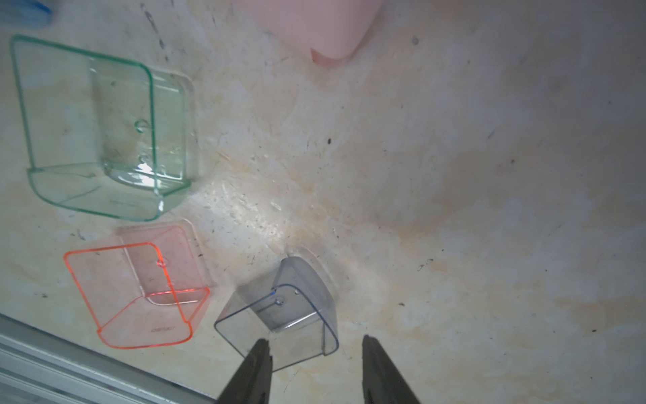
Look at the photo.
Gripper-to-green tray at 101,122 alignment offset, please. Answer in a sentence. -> Go 4.4 inches to the left and 3.0 inches up.
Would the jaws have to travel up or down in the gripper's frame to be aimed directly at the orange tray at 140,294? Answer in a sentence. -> To aim directly at the orange tray at 140,294, the end effector must shift, in its own frame, down.
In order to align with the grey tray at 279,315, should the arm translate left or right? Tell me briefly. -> left
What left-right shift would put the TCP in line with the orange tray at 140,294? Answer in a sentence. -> That's 4.9 inches to the left.
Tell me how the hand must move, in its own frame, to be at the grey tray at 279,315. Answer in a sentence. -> In the end effector's own frame, reaching the grey tray at 279,315 takes a move of 1.1 inches to the left, 1.8 inches down and 2.1 inches forward.
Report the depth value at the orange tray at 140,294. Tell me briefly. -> Roughly 6.2 inches.
